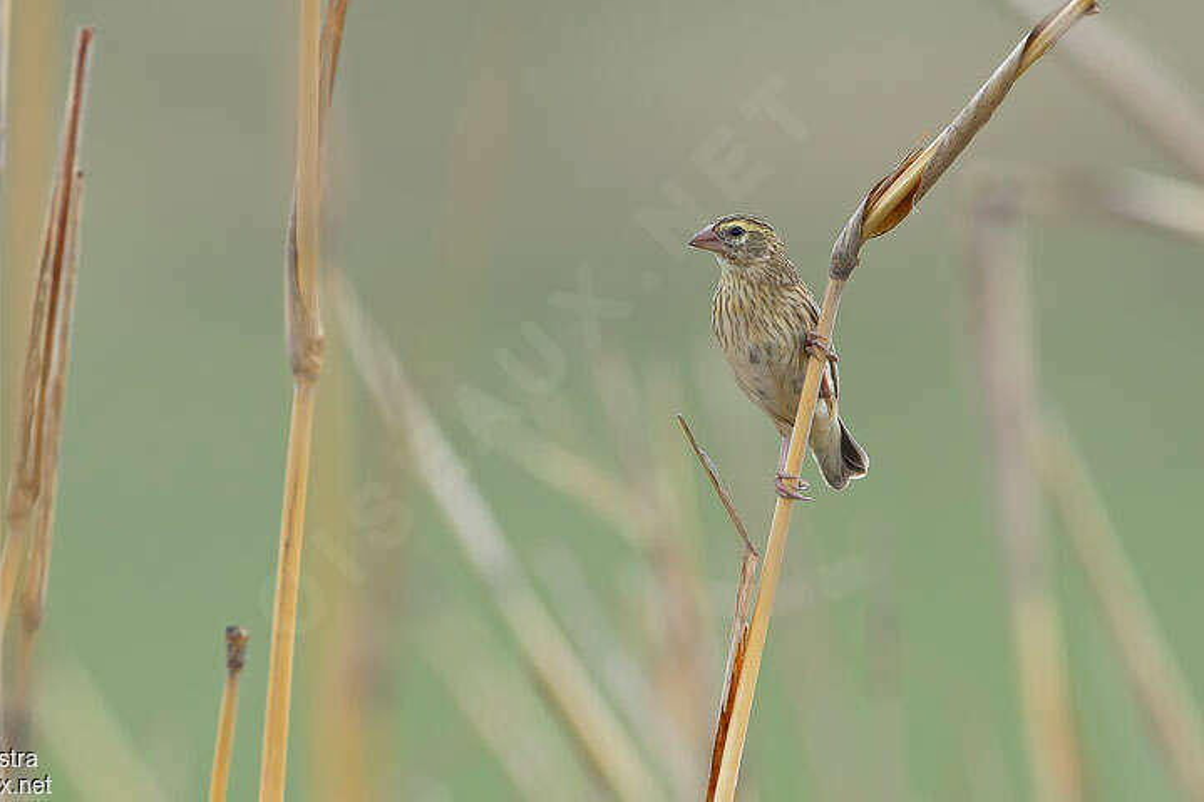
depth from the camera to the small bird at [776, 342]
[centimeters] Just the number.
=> 106.2
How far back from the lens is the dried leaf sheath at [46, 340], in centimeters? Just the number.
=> 96.0
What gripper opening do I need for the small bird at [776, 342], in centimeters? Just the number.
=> 4.0
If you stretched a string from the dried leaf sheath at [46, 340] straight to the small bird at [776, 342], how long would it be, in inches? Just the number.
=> 11.8
